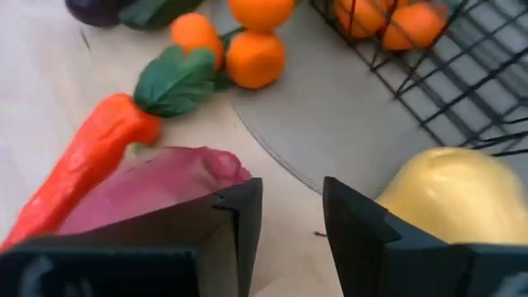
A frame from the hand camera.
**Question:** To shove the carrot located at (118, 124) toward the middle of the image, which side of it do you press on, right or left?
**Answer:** left

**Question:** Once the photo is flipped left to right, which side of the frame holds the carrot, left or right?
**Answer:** right

